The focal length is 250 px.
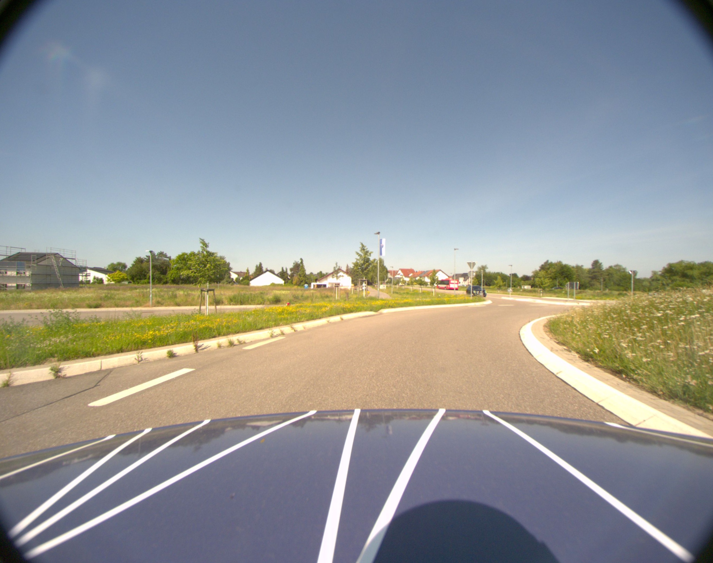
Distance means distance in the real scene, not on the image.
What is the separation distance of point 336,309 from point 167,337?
714 cm

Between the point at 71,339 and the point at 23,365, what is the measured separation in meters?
1.62

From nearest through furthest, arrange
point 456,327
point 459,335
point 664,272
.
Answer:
point 459,335, point 456,327, point 664,272

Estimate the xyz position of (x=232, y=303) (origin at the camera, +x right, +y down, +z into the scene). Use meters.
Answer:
(-12.08, 1.82, 24.03)

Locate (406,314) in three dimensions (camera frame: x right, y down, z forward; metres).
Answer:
(2.76, 1.67, 14.05)

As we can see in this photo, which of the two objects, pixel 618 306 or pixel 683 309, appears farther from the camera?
pixel 618 306

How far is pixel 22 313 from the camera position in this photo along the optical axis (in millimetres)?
19198

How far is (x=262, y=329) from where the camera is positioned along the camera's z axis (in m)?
8.03

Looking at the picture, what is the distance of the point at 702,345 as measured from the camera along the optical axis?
3.59 metres

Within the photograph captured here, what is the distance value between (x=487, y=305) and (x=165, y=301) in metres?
28.3

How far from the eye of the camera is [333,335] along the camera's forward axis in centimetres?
841

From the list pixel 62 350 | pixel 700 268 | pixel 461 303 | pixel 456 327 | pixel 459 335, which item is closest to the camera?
pixel 62 350

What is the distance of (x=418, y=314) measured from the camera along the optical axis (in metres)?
14.0

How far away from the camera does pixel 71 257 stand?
59938 mm

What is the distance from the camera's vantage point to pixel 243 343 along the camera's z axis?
6786 mm

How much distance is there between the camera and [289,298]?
1081 inches

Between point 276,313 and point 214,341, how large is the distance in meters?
4.82

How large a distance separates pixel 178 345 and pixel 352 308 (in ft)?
27.5

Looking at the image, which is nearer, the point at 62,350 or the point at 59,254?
the point at 62,350

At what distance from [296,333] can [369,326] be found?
9.39 feet

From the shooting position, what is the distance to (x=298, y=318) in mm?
9790

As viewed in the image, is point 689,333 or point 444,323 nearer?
point 689,333

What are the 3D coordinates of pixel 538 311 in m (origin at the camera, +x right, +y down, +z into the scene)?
(10.87, 1.65, 15.11)
